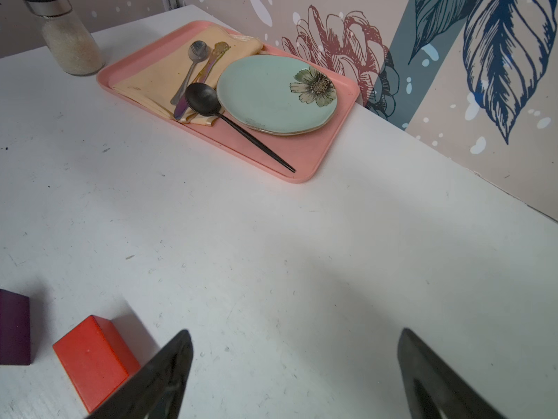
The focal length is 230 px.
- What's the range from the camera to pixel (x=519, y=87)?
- I'd say 29 cm.
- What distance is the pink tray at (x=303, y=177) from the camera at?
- Maybe 32 cm.
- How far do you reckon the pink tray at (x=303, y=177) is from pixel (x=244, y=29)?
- 42 cm
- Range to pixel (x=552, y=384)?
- Close to 22 cm.
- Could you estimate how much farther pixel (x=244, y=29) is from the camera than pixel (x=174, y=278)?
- By about 29 cm.
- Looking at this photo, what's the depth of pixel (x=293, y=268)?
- Looks like 26 cm.
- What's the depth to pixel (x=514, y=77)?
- 29 cm or so.
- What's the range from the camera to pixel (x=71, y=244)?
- Pixel (x=71, y=244) sits about 27 cm away.
